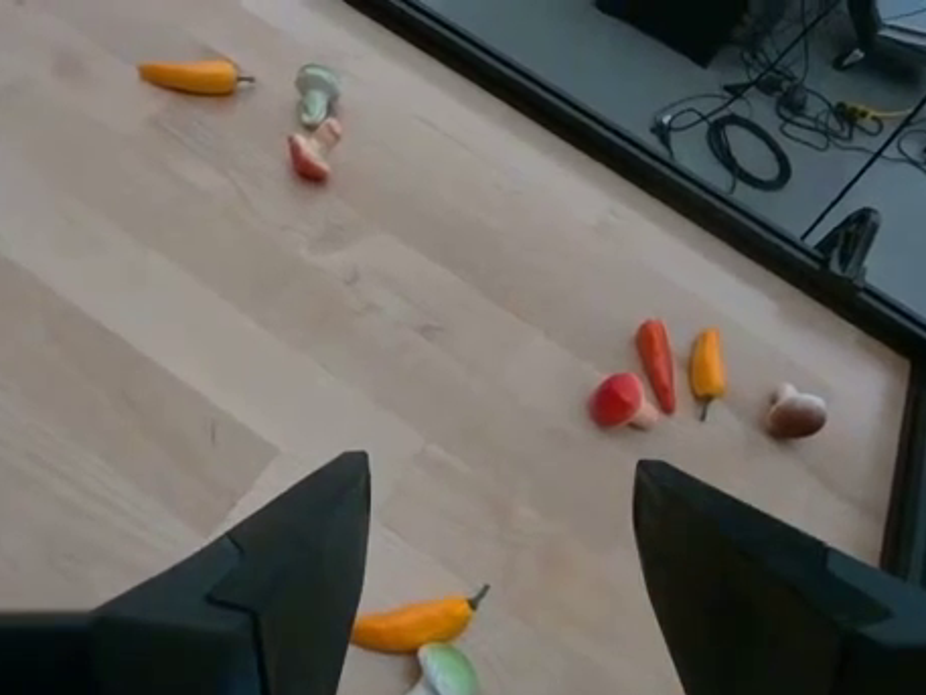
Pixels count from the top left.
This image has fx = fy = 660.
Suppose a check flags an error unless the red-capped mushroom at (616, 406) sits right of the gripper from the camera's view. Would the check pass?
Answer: yes
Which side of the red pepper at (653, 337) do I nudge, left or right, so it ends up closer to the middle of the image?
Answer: right
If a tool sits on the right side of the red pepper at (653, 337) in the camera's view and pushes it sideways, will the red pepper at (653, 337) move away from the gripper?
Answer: no
